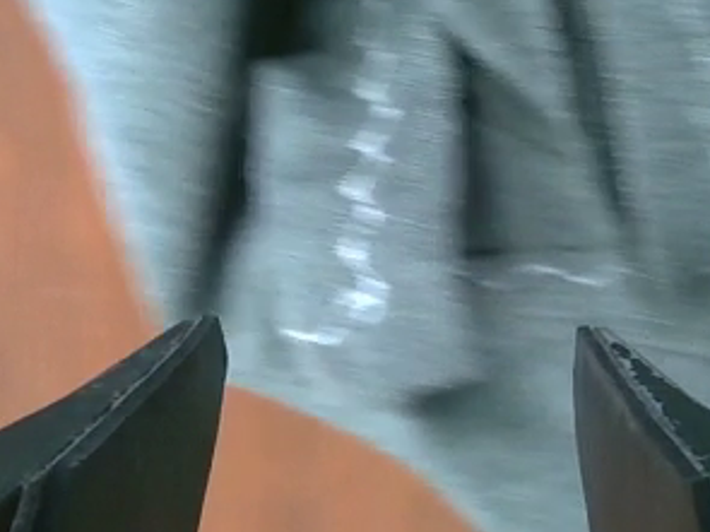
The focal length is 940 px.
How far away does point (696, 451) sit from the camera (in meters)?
0.09

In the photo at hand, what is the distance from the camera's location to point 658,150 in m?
0.21

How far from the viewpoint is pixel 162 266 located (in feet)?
0.85

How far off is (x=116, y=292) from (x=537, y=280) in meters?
0.17

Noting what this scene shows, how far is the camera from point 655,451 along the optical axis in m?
0.09

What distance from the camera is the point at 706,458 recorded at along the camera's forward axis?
0.298 ft

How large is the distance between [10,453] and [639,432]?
0.06 metres

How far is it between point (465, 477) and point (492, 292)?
5.2 cm

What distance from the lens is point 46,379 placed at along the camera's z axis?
383 mm

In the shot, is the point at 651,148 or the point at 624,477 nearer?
the point at 624,477

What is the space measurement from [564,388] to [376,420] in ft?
0.20

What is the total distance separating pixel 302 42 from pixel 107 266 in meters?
0.13

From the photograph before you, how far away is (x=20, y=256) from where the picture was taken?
0.39m

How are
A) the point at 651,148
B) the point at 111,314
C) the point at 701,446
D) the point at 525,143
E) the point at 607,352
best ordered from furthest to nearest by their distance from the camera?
the point at 111,314, the point at 525,143, the point at 651,148, the point at 607,352, the point at 701,446

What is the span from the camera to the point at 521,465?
243 millimetres

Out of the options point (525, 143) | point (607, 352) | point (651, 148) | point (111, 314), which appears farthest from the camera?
point (111, 314)

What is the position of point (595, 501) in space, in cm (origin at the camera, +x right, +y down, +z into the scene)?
(3.3, 3.3, 13.0)

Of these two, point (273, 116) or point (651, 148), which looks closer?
point (651, 148)

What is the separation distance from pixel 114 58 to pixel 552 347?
12.8cm

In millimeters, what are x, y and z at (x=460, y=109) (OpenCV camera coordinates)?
(27, -39, 232)

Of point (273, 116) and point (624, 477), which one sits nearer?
point (624, 477)

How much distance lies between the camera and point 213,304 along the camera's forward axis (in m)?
0.27

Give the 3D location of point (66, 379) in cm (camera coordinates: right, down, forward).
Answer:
(-10.9, 4.2, 37.4)
